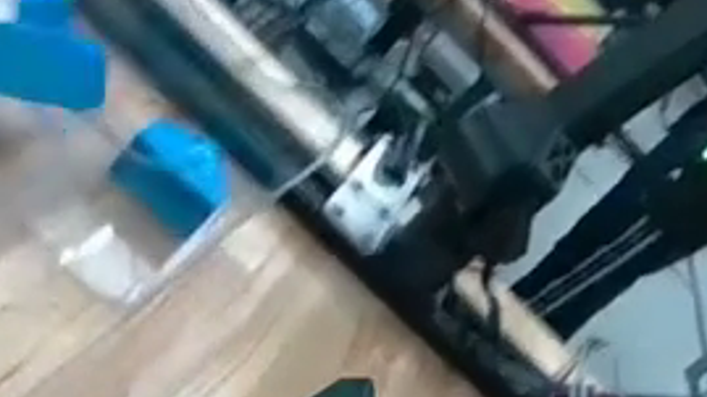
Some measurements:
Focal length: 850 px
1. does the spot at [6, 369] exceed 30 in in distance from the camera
no
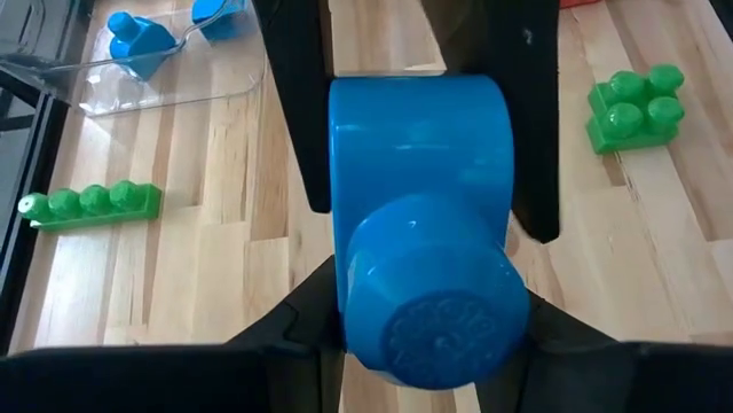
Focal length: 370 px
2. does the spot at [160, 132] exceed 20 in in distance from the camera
no
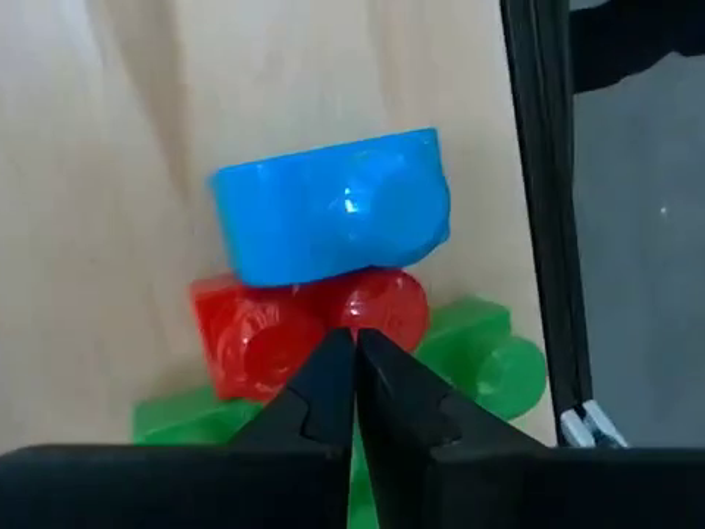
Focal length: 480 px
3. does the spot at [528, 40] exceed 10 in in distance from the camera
no
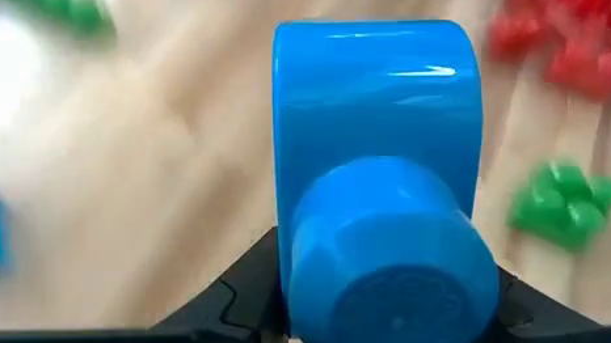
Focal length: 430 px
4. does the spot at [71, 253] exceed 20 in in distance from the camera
no
